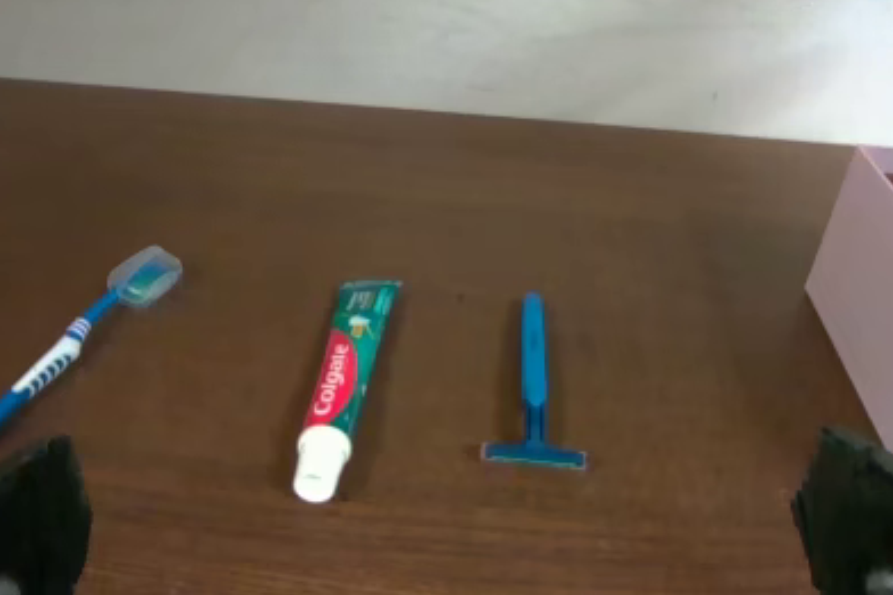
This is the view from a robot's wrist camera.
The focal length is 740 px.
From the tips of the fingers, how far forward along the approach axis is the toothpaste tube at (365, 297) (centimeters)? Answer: 25 centimeters.
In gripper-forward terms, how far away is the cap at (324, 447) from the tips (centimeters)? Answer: 15 centimeters.
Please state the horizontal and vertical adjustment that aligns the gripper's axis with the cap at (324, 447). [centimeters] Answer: Left 5 centimeters; down 14 centimeters.
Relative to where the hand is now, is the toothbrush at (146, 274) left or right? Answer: Left.
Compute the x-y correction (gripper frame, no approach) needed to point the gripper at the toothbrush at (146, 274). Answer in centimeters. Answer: Left 16 centimeters; down 13 centimeters.
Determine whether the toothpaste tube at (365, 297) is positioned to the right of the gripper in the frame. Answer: No.
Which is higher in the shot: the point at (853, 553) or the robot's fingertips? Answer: The robot's fingertips.
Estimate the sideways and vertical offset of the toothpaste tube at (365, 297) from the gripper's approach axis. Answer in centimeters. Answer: Left 4 centimeters; down 14 centimeters.
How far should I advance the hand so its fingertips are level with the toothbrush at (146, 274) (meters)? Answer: 0.26 meters.
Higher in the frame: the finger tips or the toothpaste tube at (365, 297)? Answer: The toothpaste tube at (365, 297).
